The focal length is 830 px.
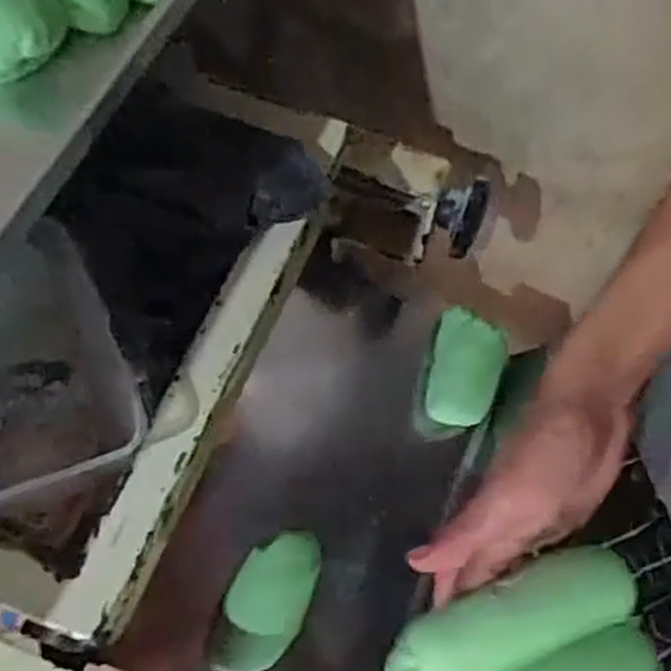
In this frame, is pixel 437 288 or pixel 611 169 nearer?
pixel 611 169

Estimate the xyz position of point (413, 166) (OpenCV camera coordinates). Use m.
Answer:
(0.062, -0.133, 0.678)

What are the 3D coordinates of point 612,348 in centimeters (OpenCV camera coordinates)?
(13.4, 0.7, 40.0)

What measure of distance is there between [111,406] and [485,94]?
43.0 centimetres

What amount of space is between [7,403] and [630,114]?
1.752 feet

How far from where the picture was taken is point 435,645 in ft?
1.224

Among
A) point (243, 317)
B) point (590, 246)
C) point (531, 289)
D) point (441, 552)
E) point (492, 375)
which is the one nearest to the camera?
point (441, 552)

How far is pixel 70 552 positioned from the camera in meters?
0.493

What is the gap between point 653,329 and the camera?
1.304 ft

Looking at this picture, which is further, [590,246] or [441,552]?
[590,246]

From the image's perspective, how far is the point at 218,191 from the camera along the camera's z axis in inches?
22.31

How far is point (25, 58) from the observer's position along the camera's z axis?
0.417m

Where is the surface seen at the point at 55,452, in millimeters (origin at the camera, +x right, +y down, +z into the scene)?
(-180, 76, 537)

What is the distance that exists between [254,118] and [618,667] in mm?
435

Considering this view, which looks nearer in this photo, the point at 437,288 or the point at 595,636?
the point at 595,636

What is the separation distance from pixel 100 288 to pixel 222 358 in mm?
89

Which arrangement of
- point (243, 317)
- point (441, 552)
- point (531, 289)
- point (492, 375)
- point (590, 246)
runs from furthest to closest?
point (531, 289) → point (590, 246) → point (492, 375) → point (243, 317) → point (441, 552)

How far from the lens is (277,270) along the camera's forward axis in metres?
0.557

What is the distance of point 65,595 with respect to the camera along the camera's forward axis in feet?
1.484

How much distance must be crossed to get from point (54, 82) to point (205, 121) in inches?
5.61

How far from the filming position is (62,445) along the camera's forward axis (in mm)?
540

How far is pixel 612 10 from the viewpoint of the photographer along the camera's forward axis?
0.635 metres

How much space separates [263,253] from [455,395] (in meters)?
0.236
